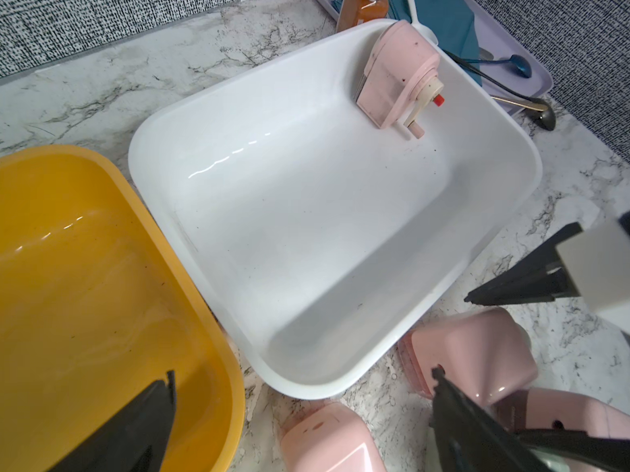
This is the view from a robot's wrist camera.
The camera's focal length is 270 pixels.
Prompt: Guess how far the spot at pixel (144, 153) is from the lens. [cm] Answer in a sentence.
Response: The distance from the camera to the spot at pixel (144, 153) is 20.4 centimeters.

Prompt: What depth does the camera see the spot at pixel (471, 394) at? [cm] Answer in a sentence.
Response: From where the picture was taken, the spot at pixel (471, 394) is about 18.8 centimeters away.

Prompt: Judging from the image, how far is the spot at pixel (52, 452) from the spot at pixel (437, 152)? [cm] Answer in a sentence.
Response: The actual distance between the spot at pixel (52, 452) and the spot at pixel (437, 152) is close to 45.7 centimeters.

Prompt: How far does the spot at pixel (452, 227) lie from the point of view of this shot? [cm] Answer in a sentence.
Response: The distance from the camera to the spot at pixel (452, 227) is 32.4 centimeters.

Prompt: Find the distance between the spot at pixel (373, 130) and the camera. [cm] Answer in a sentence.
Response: The z-distance from the camera to the spot at pixel (373, 130) is 34.8 centimeters.

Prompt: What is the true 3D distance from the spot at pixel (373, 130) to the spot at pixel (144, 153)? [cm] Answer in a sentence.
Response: The spot at pixel (373, 130) and the spot at pixel (144, 153) sit about 26.0 centimeters from each other.

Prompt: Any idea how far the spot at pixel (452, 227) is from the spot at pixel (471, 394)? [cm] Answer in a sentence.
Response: The distance of the spot at pixel (452, 227) from the spot at pixel (471, 394) is about 18.2 centimeters.

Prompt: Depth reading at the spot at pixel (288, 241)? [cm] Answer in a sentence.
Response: Relative to the camera, the spot at pixel (288, 241) sits at a depth of 26.9 centimeters.

